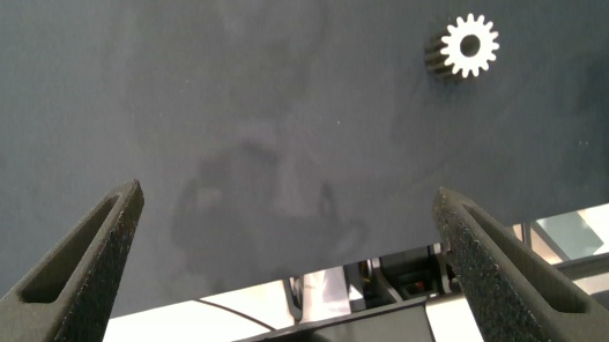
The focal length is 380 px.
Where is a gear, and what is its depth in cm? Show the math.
Position in the image: (460, 51)
Endpoints: (447, 32), (484, 70)
Size in the image = √((484 - 447)² + (70 - 32)²) = 53 px
Physical size ≈ 3.9 cm
Distance from the camera = focal length · physical size / size in the image = 380 · 3.9 / 53 = 28.0 cm
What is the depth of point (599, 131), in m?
0.304
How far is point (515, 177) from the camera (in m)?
0.309
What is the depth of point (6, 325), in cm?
7.0
